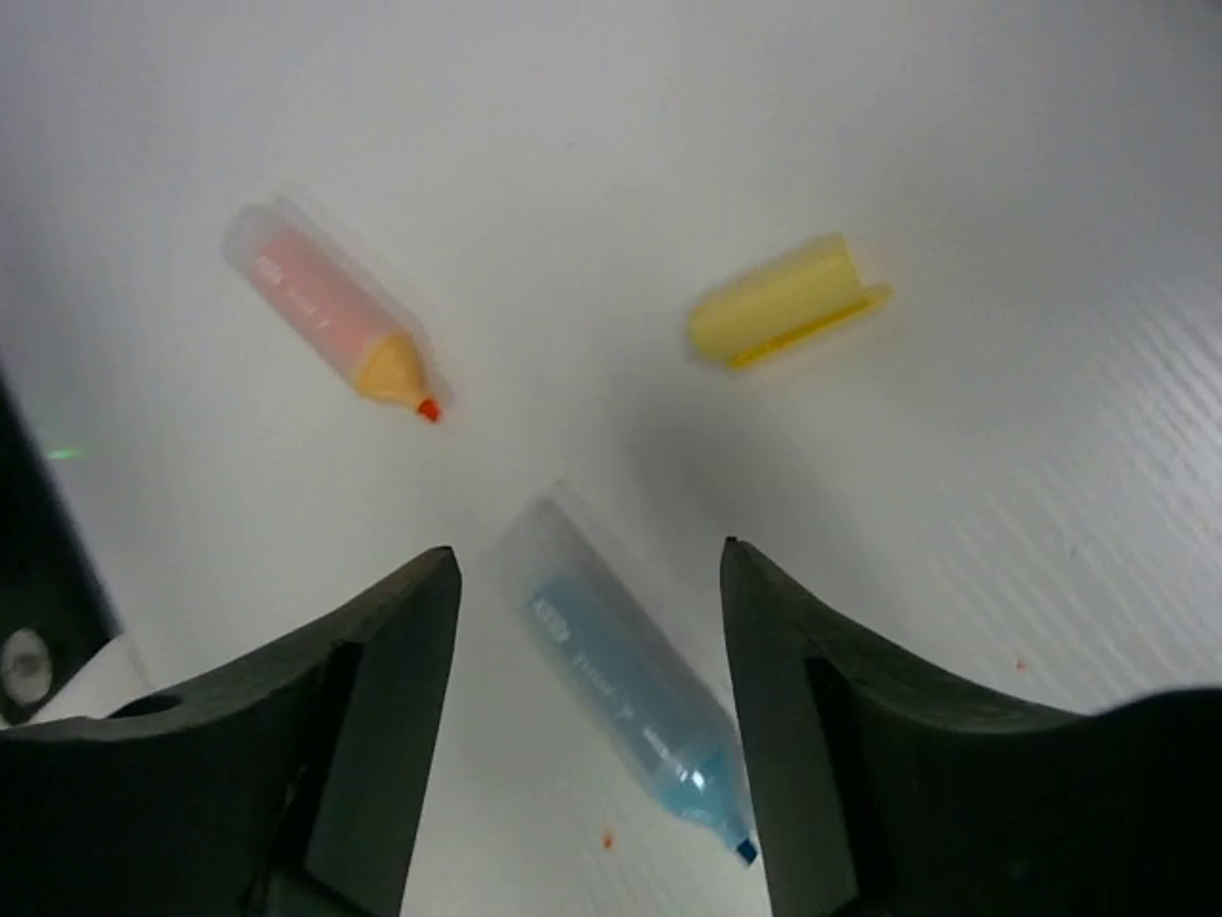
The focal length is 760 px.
From the look of it, the yellow highlighter at 795,297 is 17 cm from the camera.
The estimated length of the yellow highlighter at 795,297 is 4 cm.
